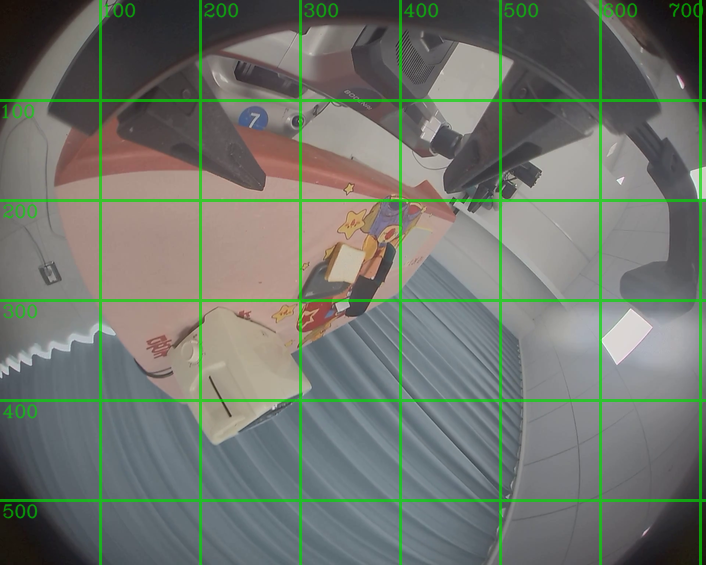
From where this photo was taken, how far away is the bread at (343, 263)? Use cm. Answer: 37.7 cm
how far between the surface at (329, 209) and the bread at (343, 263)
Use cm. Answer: 12.7 cm
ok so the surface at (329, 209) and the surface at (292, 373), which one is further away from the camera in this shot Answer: the surface at (292, 373)
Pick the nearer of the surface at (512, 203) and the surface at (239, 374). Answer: the surface at (239, 374)
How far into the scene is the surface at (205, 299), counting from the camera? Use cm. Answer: 22.4 cm
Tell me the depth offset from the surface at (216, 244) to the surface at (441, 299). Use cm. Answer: 244.3 cm
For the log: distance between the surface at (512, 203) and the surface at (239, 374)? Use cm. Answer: 450.8 cm
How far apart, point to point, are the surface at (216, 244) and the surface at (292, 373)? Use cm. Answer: 25.4 cm
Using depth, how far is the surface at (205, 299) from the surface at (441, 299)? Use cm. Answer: 283.8 cm
